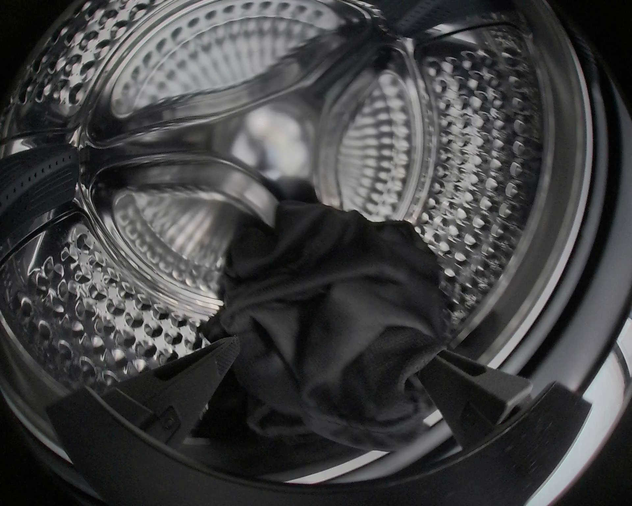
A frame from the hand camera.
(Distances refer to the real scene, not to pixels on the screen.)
Could you work out the distance between point (447,123) and point (178,160)? Reply in plain English.
From point (447,123) to point (178,160) it is 35.5 cm.
Give an estimate of the distance between point (427,207) and point (214,106). Reply in plain English.
Going straight from point (427,207) to point (214,106) covers 32.3 cm.
How far is point (427,199) away from point (429,146)? Reply in plain English.
The segment joining point (427,199) and point (429,146) has a length of 9.1 cm.
How much distance separates the camera from point (427,199)? Reply in plain English.
Point (427,199) lies at roughly 25.6 cm from the camera.
Estimate the camera's range to point (470,217). Reply in plain English.
In this image, the depth of point (470,217) is roughly 19.0 cm.
Estimate the camera's range to point (178,160). Reply in plain English.
In this image, the depth of point (178,160) is roughly 12.6 cm.
i need the depth for point (429,146)
Reply in plain English.
Point (429,146) is at a depth of 22.2 cm.
